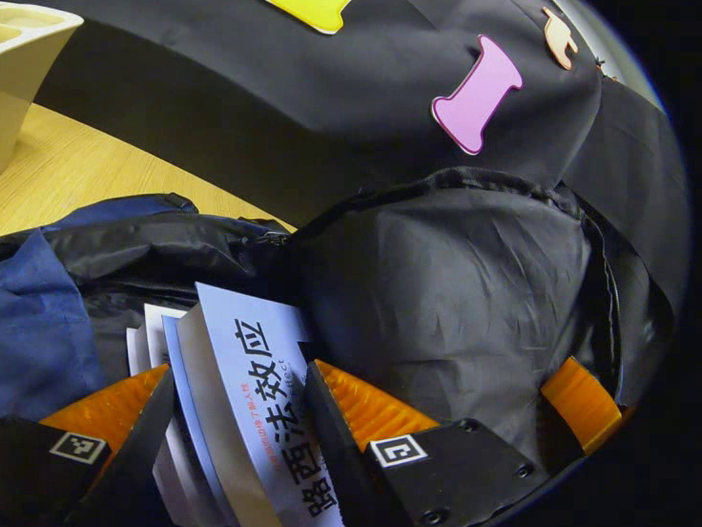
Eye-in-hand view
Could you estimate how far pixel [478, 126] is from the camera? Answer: 48.6 centimeters
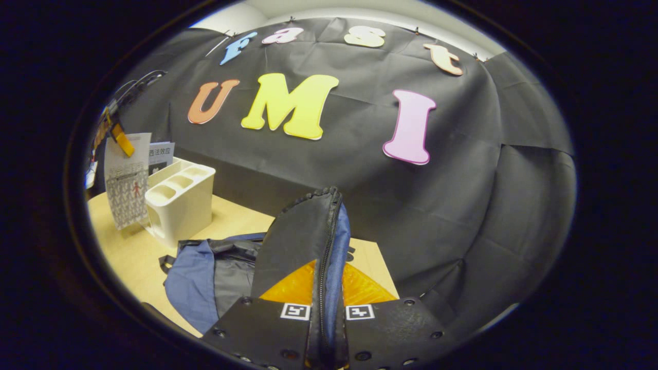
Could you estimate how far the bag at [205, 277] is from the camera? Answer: 26.2 centimeters
